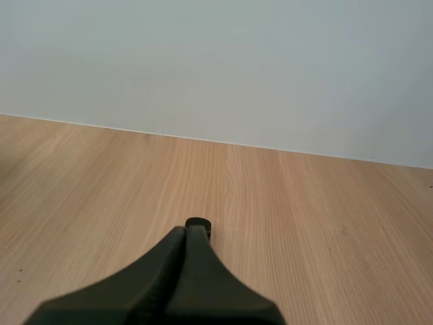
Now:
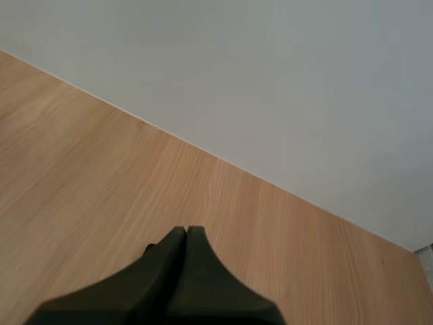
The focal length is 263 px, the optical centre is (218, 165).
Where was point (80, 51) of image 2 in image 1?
[76, 88]
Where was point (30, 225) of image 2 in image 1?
[68, 231]
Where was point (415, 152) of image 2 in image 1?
[407, 59]
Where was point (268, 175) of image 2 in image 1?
[281, 143]
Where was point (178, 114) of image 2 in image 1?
[177, 113]
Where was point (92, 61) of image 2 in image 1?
[88, 93]
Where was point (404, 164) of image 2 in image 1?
[403, 77]
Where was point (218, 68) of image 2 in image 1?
[199, 52]
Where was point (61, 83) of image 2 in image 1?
[66, 125]
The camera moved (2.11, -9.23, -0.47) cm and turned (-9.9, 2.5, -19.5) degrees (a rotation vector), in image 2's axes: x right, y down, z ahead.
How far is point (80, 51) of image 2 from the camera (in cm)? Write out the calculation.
In image 1: (76, 88)
Lens distortion: small
With the camera's turn undone = (76, 88) rotated by (9.9, -2.5, 19.5) degrees = (94, -18)
Disparity in y = -18 − 51 = -69 px
Pixels from centre = -18 − 165 = -183 px
Depth = (focal length × move down − pixels from centre × move ahead) / disparity = (263 × (-9.23) − (-183) × (-0.47)) / (-69) = (-2427.49 − 86.01) / (-69) = -2513.5 / (-69) = 36.4 cm
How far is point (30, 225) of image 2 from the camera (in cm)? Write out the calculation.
In image 1: (68, 231)
Lens distortion: small
With the camera's turn undone = (68, 231) rotated by (9.9, -2.5, 19.5) degrees = (48, 130)
Disparity in y = 130 − 225 = -95 px
Pixels from centre = 130 − 165 = -35 px
Depth = (focal length × move down − pixels from centre × move ahead) / disparity = (263 × (-9.23) − (-35) × (-0.47)) / (-95) = (-2427.49 − 16.45) / (-95) = -2443.94 / (-95) = 25.7 cm
